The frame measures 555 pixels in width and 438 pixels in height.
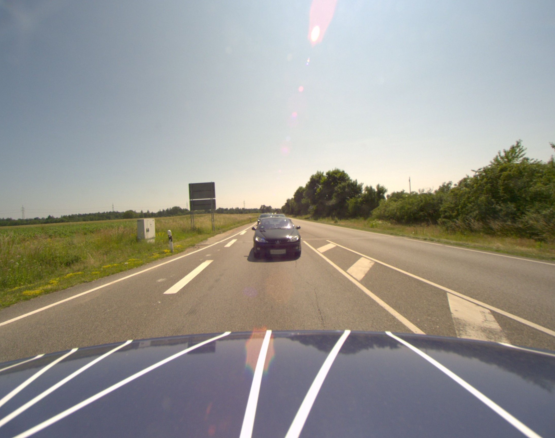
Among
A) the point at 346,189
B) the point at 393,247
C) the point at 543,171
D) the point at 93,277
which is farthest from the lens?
the point at 346,189

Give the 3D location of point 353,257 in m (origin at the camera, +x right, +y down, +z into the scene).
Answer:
(2.67, 1.35, 8.41)

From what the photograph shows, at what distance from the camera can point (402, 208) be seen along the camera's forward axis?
21.1 meters

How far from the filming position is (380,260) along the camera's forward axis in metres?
7.77

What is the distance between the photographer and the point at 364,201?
32.5m

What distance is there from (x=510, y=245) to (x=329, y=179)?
131 feet

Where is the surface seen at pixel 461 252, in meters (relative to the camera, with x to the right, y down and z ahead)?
(6.90, 1.23, 9.02)

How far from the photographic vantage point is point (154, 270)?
7205 millimetres

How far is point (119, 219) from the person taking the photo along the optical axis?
2546 inches

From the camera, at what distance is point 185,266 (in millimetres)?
7552

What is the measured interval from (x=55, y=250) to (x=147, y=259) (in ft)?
16.2

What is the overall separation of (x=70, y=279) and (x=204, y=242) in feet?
23.9

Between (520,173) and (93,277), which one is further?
(520,173)

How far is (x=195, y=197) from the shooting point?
20.1 m

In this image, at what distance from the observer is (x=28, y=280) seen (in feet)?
20.9

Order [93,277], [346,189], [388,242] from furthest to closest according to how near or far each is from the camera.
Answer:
1. [346,189]
2. [388,242]
3. [93,277]

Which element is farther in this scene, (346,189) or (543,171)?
(346,189)

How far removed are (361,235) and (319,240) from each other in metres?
4.07

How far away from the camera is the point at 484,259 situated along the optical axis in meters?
7.58

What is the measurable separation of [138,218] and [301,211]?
47.1 metres

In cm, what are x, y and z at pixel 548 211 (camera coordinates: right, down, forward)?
(1235, -37, 1109)

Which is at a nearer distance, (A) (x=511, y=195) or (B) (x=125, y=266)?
(B) (x=125, y=266)

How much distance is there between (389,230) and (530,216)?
25.0 feet
